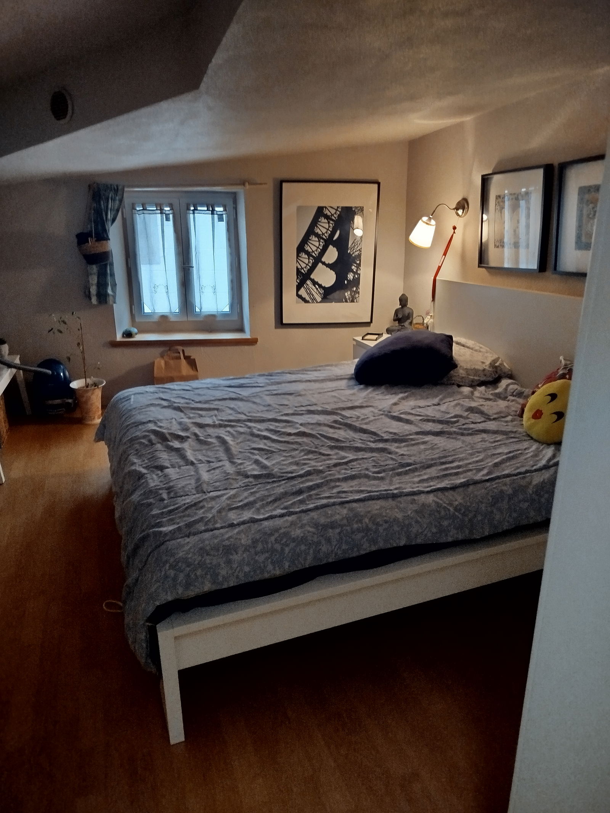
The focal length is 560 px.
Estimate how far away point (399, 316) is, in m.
4.009
